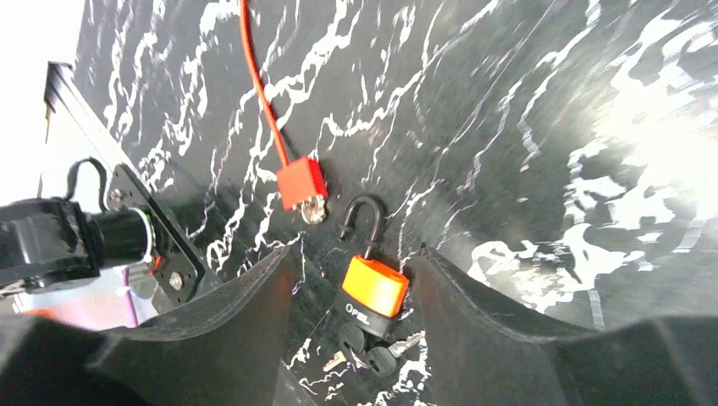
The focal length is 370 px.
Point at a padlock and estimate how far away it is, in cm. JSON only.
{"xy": [370, 296], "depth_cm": 24.6}
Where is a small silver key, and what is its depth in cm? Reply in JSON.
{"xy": [397, 348], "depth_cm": 26.1}
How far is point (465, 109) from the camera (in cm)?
22.0
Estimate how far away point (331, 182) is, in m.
0.28
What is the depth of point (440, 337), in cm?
10.8
